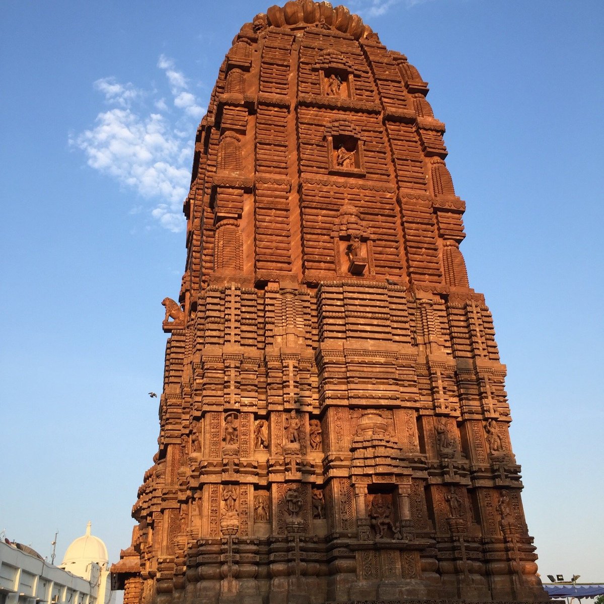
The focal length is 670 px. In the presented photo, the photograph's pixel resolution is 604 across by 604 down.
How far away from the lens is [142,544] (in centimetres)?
2208

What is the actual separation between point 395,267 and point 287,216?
366cm

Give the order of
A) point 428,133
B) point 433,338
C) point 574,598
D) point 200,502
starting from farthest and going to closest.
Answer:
1. point 574,598
2. point 428,133
3. point 433,338
4. point 200,502

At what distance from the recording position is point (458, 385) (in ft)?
61.4

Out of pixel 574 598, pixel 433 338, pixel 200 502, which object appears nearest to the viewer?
pixel 200 502

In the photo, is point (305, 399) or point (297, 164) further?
point (297, 164)

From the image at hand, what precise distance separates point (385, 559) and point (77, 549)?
204 feet

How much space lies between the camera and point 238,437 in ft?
54.3

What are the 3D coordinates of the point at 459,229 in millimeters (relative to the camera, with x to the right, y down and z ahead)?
(5129, -2355, 21766)

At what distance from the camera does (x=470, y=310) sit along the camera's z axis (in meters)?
19.9

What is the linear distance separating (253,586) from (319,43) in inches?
765

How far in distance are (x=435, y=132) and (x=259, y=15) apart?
897cm

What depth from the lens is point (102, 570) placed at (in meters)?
62.0

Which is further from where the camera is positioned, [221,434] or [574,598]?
[574,598]

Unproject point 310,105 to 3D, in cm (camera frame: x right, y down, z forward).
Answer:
(30, -673, 2292)

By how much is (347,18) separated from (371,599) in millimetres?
21921

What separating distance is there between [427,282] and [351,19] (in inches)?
504

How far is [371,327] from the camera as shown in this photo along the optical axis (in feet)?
59.6

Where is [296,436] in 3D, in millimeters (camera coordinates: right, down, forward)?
(-132, 3369, 16703)

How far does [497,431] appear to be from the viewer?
1809cm

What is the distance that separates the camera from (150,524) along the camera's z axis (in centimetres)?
2105

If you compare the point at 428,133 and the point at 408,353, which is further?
the point at 428,133

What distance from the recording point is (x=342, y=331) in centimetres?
1803
